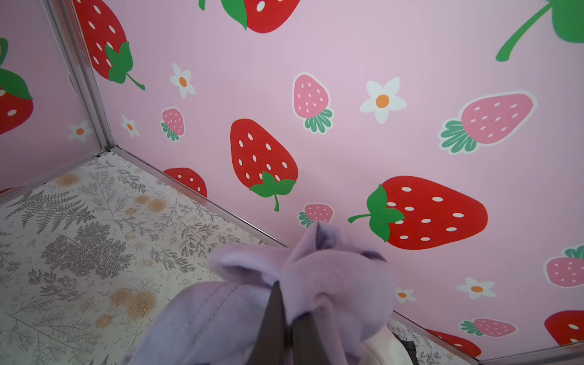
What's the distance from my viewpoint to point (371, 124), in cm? 33.4 centimetres
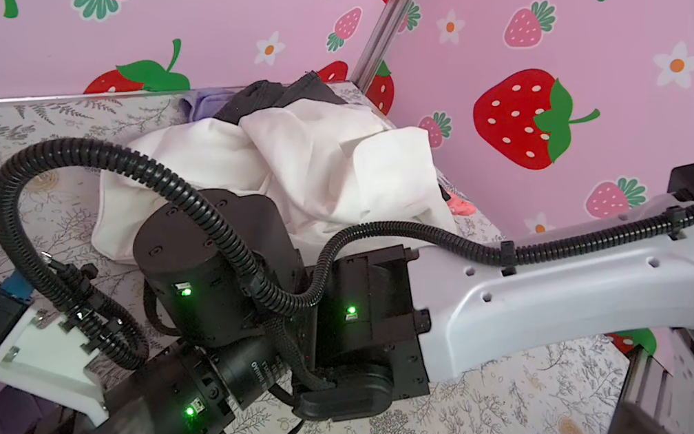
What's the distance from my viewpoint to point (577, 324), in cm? 25.2 centimetres
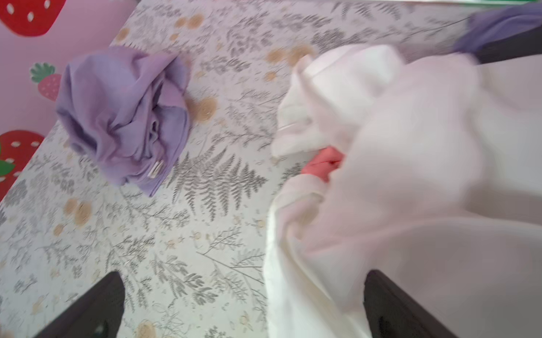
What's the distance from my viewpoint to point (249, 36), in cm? 43.3 centimetres
